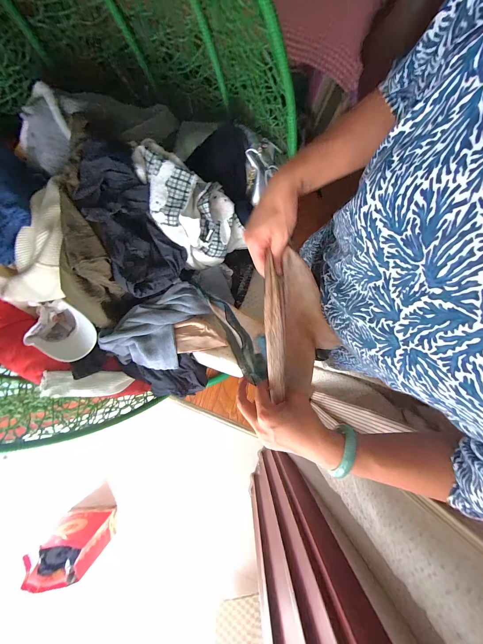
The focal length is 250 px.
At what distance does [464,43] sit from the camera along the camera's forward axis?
0.169 meters

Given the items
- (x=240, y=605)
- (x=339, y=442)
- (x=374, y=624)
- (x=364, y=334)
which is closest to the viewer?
(x=364, y=334)

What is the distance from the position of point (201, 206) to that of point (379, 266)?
58.7 cm

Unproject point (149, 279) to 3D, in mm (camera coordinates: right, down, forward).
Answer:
(-261, -121, 722)

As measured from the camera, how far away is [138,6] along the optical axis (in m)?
0.620

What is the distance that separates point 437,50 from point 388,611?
0.810 meters

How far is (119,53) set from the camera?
722 millimetres

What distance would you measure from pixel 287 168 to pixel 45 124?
71.2cm

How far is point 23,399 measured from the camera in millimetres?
708

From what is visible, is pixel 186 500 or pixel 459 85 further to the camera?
pixel 186 500

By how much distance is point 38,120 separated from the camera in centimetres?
64.7

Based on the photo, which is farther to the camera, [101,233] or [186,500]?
[186,500]

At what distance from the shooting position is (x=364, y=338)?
28.9 cm

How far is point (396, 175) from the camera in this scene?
8.34 inches

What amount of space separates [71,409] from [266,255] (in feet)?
2.519

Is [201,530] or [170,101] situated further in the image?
[201,530]

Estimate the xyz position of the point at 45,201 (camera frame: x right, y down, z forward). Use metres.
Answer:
(-0.502, -0.309, 0.651)

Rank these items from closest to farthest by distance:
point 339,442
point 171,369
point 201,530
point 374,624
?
point 339,442 < point 374,624 < point 171,369 < point 201,530

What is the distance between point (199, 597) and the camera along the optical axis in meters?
1.146

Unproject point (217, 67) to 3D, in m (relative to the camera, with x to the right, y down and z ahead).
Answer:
(-0.068, -0.731, 0.728)

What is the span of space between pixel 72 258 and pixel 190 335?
362mm

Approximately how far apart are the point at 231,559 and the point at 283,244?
1629 millimetres

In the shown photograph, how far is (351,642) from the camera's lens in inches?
15.32
